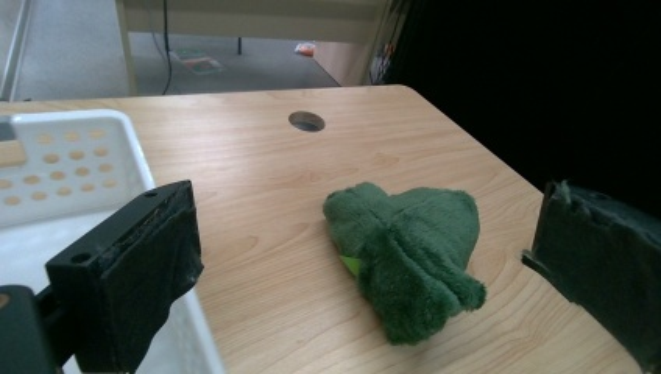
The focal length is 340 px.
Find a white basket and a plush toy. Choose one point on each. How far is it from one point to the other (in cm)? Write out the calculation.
White basket: pixel (83, 175), depth: about 25.4 cm
Plush toy: pixel (404, 234), depth: about 23.8 cm
Difference across the image: about 24.3 cm
Depth difference = 25.4 - 23.8 = 1.6 cm
Straight-line distance = sqrt(difference across the image^2 + depth difference^2) = sqrt(24.3^2 + 1.6^2) = 24.4 cm
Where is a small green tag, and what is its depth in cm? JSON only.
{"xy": [351, 262], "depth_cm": 27.1}
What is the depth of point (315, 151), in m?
0.404
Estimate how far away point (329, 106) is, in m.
0.495
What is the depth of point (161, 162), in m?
0.331
